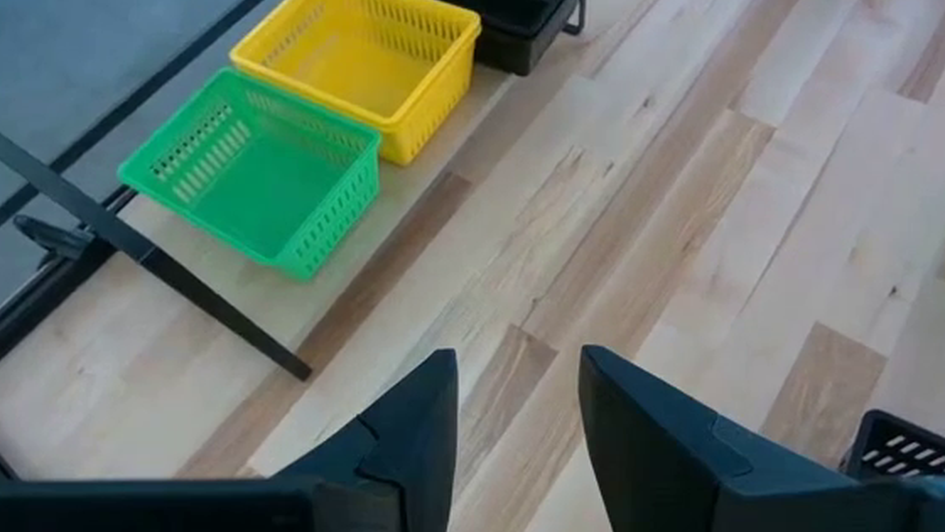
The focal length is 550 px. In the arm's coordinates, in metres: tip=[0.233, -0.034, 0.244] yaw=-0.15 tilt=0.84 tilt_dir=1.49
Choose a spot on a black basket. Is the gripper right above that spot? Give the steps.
Black basket: pixel (896, 450)
Going straight down, the gripper lands at: (517, 505)
Offset right in the image ≈ 0.206 m
Offset up in the image ≈ 0.020 m
Image right, in the arm's axes = (cos(yaw), sin(yaw)) = (cos(-0.15), sin(-0.15)) = (0.989, -0.149)
Image up, in the arm's axes = (-sin(yaw), cos(yaw)) = (0.149, 0.989)
Move = offset right × image right + offset up × image up = 0.206 × (0.989, -0.149) + 0.020 × (0.149, 0.989) = (0.207, -0.011) m
Goal = tip + move = (0.233, -0.034) + (0.207, -0.011) = (0.440, -0.045) m
Length of the move = √(0.207² + (-0.011)²) = 0.207 m
Lined up (within 0.02 m)? 0.207 ≥ 0.02, so no
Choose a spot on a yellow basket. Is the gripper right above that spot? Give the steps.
Yellow basket: pixel (361, 44)
Going straight down, the gripper lands at: (517, 505)
Offset right in the image ≈ -0.115 m
Offset up in the image ≈ 0.358 m
Image right, in the arm's axes = (cos(yaw), sin(yaw)) = (cos(-0.15), sin(-0.15)) = (0.989, -0.149)
Image up, in the arm's axes = (-sin(yaw), cos(yaw)) = (0.149, 0.989)
Move = offset right × image right + offset up × image up = -0.115 × (0.989, -0.149) + 0.358 × (0.149, 0.989) = (-0.060, 0.371) m
Goal = tip + move = (0.233, -0.034) + (-0.060, 0.371) = (0.173, 0.337) m
Length of the move = √((-0.060)² + 0.371²) = 0.376 m
Lined up (within 0.02 m)? 0.376 ≥ 0.02, so no
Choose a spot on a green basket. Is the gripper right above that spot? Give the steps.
Green basket: pixel (255, 162)
Going straight down, the gripper lands at: (517, 505)
Offset right in the image ≈ -0.198 m
Offset up in the image ≈ 0.253 m
Image right, in the arm's axes = (cos(yaw), sin(yaw)) = (cos(-0.15), sin(-0.15)) = (0.989, -0.149)
Image up, in the arm's axes = (-sin(yaw), cos(yaw)) = (0.149, 0.989)
Move = offset right × image right + offset up × image up = -0.198 × (0.989, -0.149) + 0.253 × (0.149, 0.989) = (-0.158, 0.280) m
Goal = tip + move = (0.233, -0.034) + (-0.158, 0.280) = (0.075, 0.246) m
Length of the move = √((-0.158)² + 0.280²) = 0.322 m
Lined up (within 0.02 m)? 0.322 ≥ 0.02, so no
